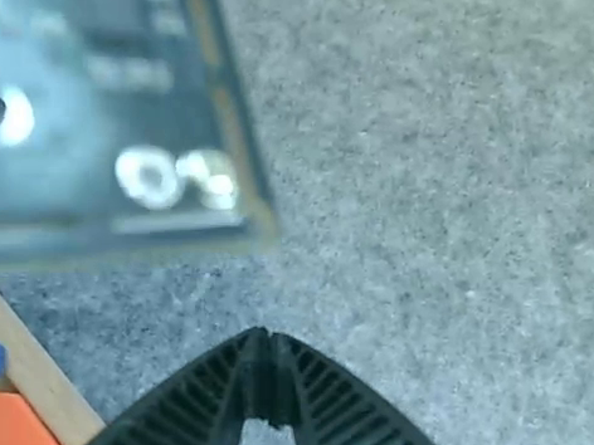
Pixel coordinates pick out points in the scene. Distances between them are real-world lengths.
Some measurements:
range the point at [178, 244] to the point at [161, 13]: 3.3 inches
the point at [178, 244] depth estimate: 6.9 inches
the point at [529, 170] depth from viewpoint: 7.6 inches
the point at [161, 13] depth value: 7.8 inches
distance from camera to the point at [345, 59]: 7.9 inches
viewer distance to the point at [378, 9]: 8.1 inches
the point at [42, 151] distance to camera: 7.1 inches
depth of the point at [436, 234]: 7.2 inches
